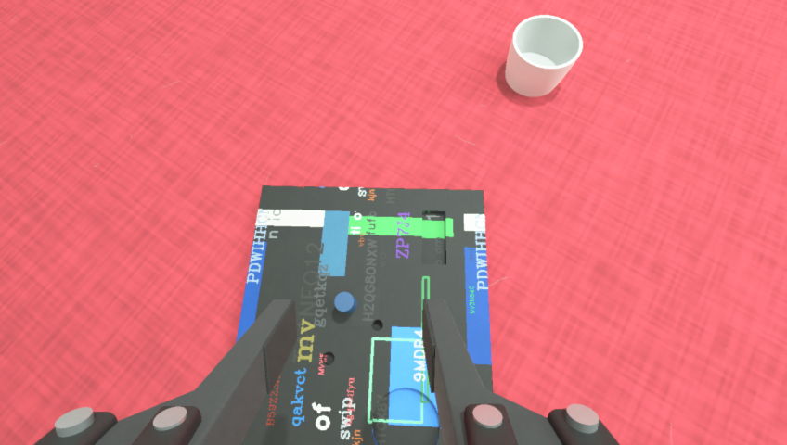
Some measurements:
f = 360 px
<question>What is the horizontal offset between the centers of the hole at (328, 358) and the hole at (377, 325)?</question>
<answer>3.5 centimetres</answer>
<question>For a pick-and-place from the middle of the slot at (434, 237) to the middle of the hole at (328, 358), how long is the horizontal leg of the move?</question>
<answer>10.0 centimetres</answer>
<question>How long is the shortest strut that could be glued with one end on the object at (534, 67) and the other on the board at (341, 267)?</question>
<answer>9.0 centimetres</answer>
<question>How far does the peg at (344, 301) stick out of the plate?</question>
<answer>1.6 centimetres</answer>
